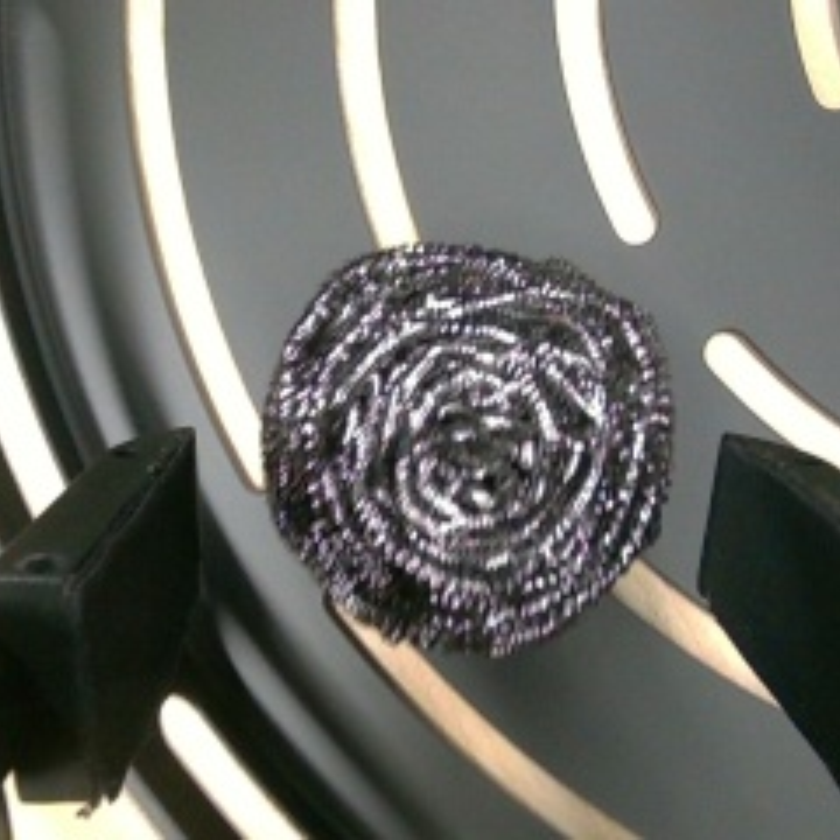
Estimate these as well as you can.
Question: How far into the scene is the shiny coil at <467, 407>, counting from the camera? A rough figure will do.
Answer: 10 centimeters.

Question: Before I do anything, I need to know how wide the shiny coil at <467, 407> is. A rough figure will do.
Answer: 6 centimeters.

